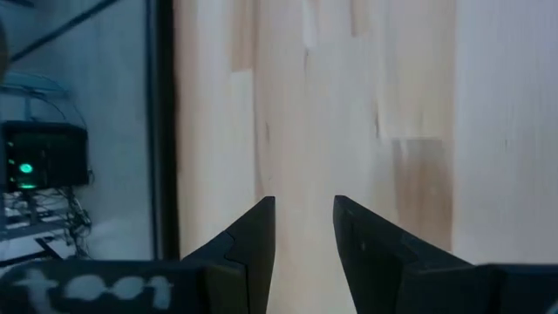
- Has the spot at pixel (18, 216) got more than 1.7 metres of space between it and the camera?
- yep
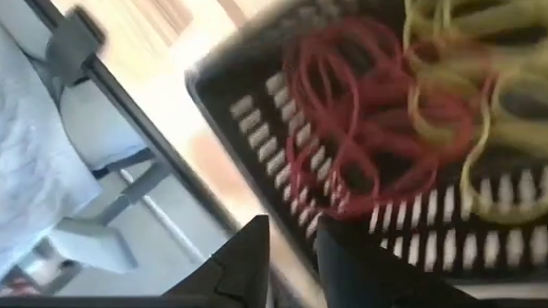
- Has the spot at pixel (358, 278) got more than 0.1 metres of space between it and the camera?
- nope
